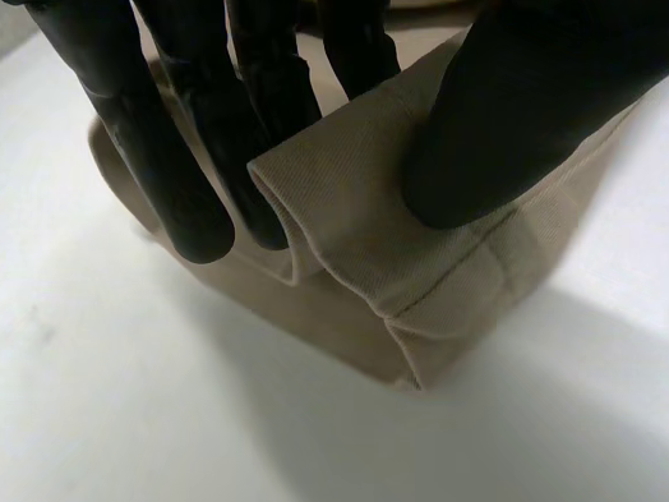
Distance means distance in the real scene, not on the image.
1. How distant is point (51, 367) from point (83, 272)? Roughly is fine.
My estimate is 5 centimetres.
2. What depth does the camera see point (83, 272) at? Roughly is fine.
I'd estimate 25 centimetres.
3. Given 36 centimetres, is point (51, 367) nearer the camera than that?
Yes
